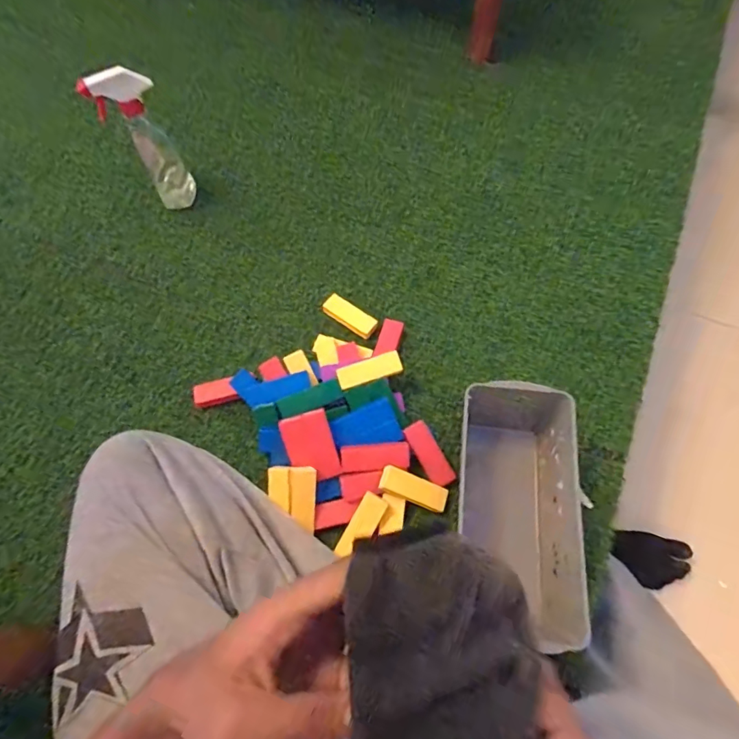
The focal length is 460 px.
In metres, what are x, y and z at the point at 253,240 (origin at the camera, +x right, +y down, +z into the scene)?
(-0.203, -0.227, 0.812)

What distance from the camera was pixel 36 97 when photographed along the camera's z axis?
90.0 centimetres

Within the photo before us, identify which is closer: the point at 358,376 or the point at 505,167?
the point at 358,376

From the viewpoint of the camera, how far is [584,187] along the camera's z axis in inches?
31.81

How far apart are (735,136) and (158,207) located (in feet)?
5.723

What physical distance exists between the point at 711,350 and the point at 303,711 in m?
1.176

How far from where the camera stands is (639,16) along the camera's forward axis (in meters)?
0.841

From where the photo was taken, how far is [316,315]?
2.383 feet

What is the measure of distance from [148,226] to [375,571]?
816 mm

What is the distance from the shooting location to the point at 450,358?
690 mm

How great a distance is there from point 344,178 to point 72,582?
0.729 m

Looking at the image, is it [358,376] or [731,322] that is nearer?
[358,376]

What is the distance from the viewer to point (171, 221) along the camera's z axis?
0.831 m

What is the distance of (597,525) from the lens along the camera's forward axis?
58.0 centimetres

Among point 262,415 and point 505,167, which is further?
point 505,167

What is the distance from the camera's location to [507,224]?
795mm

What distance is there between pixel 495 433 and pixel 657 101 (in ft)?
2.340

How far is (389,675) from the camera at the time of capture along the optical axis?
20.3 cm

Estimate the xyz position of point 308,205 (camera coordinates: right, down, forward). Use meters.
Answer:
(-0.109, -0.295, 0.833)

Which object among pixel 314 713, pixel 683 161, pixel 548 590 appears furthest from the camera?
pixel 683 161

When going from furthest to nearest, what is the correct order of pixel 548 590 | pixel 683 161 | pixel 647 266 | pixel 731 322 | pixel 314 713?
pixel 731 322
pixel 683 161
pixel 647 266
pixel 548 590
pixel 314 713

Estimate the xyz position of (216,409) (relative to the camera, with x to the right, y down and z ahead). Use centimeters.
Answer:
(-22.0, 5.8, 66.6)

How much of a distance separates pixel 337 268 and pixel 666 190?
58.2 centimetres
